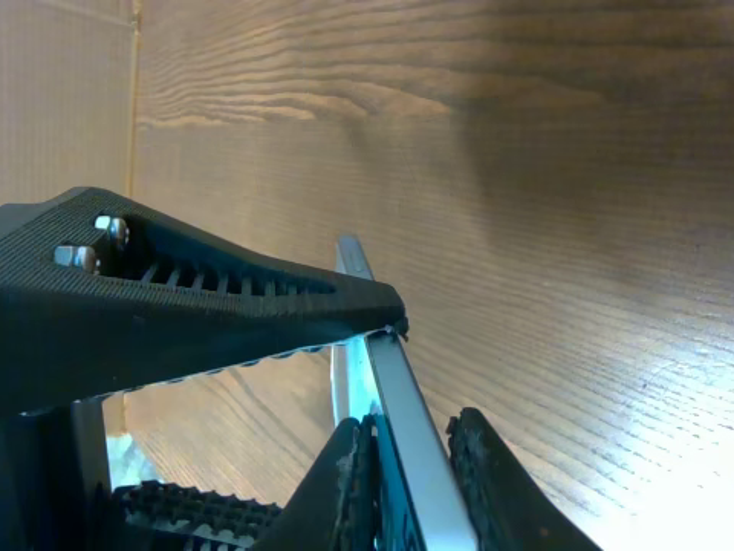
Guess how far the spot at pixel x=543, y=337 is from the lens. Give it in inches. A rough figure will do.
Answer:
The spot at pixel x=543, y=337 sits about 9 inches away.
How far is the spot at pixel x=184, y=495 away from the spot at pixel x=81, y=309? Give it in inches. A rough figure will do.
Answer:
They're about 4 inches apart.
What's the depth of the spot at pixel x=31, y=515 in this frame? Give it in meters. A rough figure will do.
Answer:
0.11 meters, roughly.
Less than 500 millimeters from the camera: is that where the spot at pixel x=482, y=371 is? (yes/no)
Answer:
Yes.
